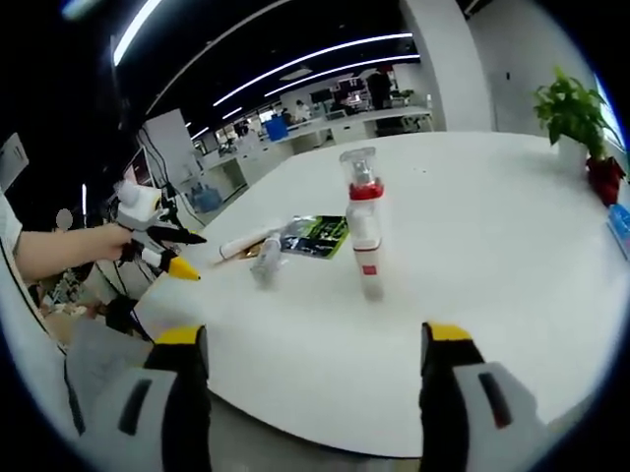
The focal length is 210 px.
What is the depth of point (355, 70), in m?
4.195
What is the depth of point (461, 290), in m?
0.200
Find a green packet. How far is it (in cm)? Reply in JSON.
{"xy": [316, 236], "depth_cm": 39.7}
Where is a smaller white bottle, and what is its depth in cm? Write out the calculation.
Location: (366, 189)
Edges: (348, 226), (380, 223)
Size in the image = sqrt((380 - 348)**2 + (226 - 223)**2) = 32 px
Actual size ~ 3.2 cm
Distance = focal length * actual size / size in the image = 210 * 3.2 / 32 = 21.0 cm
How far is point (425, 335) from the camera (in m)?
0.085
